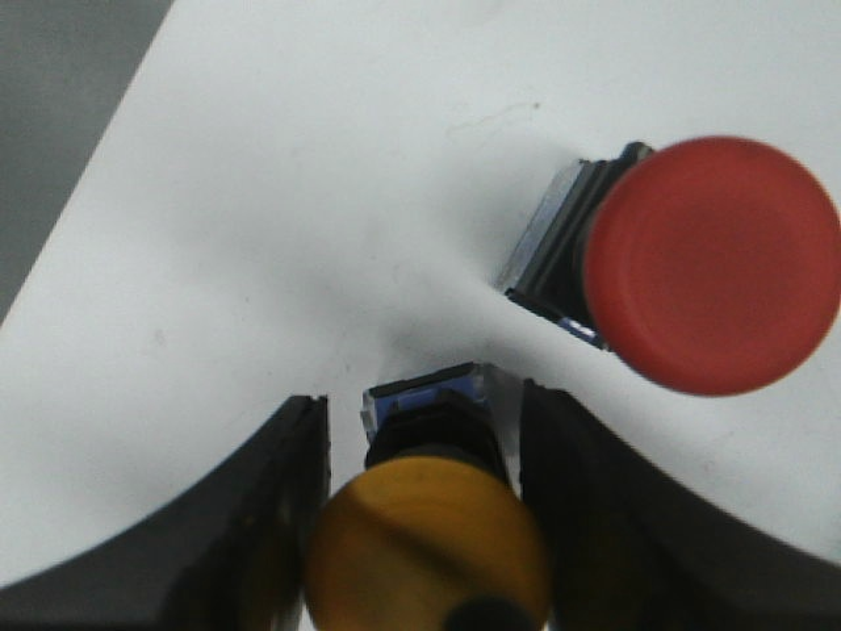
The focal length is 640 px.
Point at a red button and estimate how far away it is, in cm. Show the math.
Location: (714, 255)
Edge pixels: (712, 137), (712, 393)
Size in pixels = 393 − 137 = 256 px
True size ≈ 3.8 cm
Distance from the camera = focal length × true size ÷ size in pixels = 640 × 3.8 ÷ 256 = 9.5 cm
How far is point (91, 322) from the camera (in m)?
0.166
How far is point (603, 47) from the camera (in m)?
0.167
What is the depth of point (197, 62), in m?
0.163
